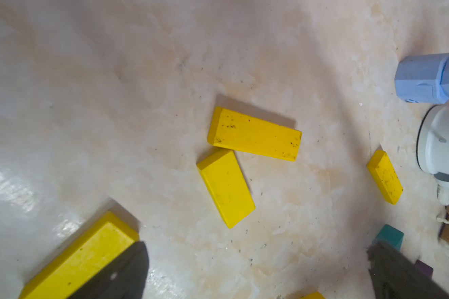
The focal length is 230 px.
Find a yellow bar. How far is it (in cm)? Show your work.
Position in the image: (240, 132)
Edge pixels: (250, 152), (259, 119)
Span in pixels = √((259 − 250)² + (152 − 119)²) = 34 px
True span ≈ 2.8 cm
Depth = focal length × true span ÷ span in pixels = 230 × 2.8 ÷ 34 = 18.9 cm
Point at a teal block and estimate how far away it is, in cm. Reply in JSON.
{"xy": [389, 233], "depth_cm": 35.9}
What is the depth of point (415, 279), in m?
0.072
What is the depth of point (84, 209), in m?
0.155
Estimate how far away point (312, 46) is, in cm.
24.1
